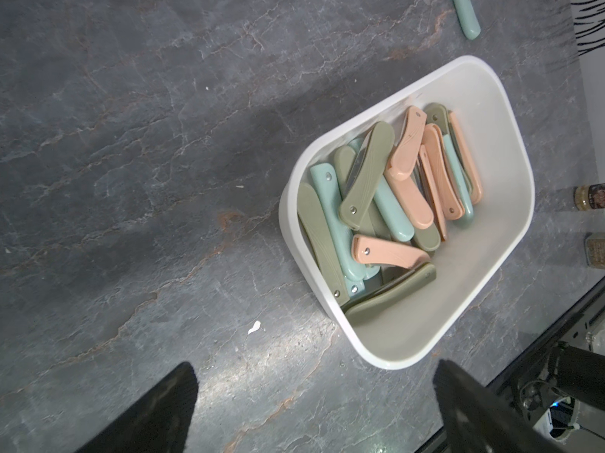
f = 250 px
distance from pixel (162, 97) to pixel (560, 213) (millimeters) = 546
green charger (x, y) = not in view
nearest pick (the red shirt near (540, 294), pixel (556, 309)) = red shirt not found
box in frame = Y
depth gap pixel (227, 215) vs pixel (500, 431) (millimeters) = 138
